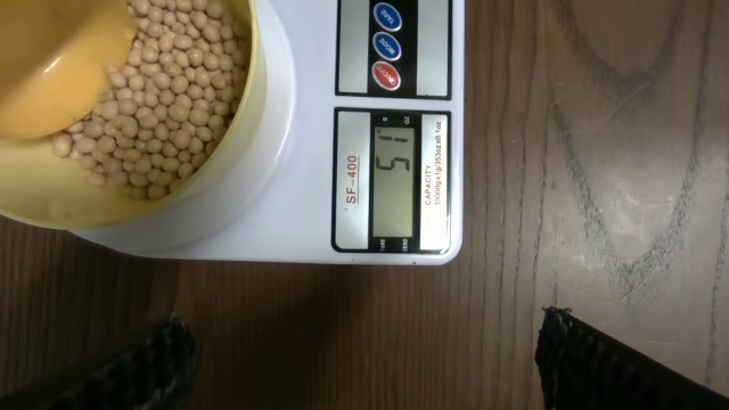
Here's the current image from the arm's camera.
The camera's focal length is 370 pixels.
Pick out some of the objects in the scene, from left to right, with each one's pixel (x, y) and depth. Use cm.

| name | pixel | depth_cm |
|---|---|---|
| yellow bowl | [39, 188] | 12.9 |
| beige round bead | [62, 147] | 14.5 |
| beige round bead | [87, 162] | 14.8 |
| beige round bead | [93, 130] | 15.0 |
| beige round bead | [106, 145] | 14.7 |
| beige round bead | [112, 165] | 14.7 |
| beige round bead | [127, 107] | 14.8 |
| beige round bead | [137, 179] | 14.7 |
| beige round bead | [149, 55] | 15.3 |
| beige round bead | [154, 30] | 15.4 |
| beige round bead | [169, 149] | 14.7 |
| beige round bead | [171, 164] | 14.7 |
| beige round bead | [181, 138] | 14.6 |
| beige round bead | [181, 42] | 15.3 |
| beige round bead | [197, 161] | 14.8 |
| beige round bead | [198, 117] | 14.7 |
| white digital kitchen scale | [355, 154] | 17.5 |

